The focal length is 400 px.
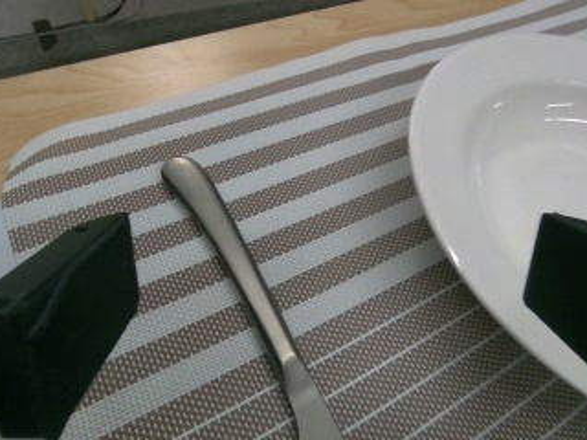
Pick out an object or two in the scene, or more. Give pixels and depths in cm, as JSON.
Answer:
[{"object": "round white ceramic plate", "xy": [562, 138], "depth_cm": 22.5}]

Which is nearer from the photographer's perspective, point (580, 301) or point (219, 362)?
point (580, 301)

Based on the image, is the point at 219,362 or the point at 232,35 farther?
the point at 232,35

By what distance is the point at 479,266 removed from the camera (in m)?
0.146

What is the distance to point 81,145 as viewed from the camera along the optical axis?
0.192 m

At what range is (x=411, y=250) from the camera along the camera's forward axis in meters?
0.185

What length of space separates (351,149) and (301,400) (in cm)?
12.6

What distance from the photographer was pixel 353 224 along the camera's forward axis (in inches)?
7.39

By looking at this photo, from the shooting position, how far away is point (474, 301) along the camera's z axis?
176 millimetres

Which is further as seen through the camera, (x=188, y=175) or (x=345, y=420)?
(x=188, y=175)

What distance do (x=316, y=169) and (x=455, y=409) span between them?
0.121 metres

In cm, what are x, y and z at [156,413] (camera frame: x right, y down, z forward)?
(-4.8, 6.8, 13.8)

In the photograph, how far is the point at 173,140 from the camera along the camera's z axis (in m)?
0.200

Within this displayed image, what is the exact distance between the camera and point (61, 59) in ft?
3.818

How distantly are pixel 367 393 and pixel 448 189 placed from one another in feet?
0.285

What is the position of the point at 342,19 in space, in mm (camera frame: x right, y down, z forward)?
(37, -154, 304)

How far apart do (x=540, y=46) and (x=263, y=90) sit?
0.516 ft

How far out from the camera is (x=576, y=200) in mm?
208
